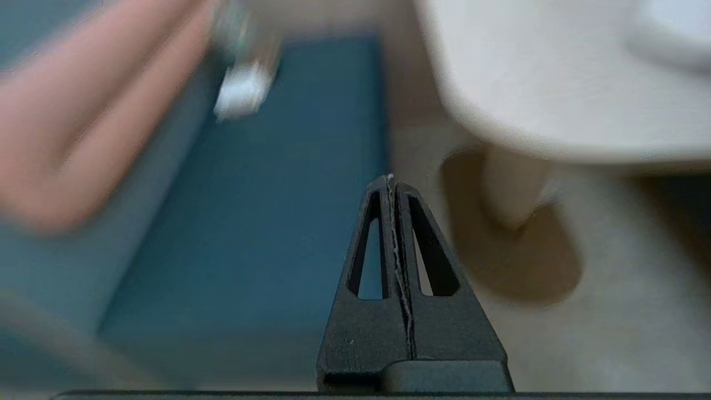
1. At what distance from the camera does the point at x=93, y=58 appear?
Somewhere near 0.616 m.
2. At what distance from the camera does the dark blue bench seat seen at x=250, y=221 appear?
Somewhere near 0.715 m.
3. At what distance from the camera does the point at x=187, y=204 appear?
Somewhere near 0.770 m.
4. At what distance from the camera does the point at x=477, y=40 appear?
Somewhere near 0.562 m.
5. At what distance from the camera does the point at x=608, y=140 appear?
Somewhere near 0.374 m.
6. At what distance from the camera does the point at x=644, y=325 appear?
Somewhere near 1.004 m.
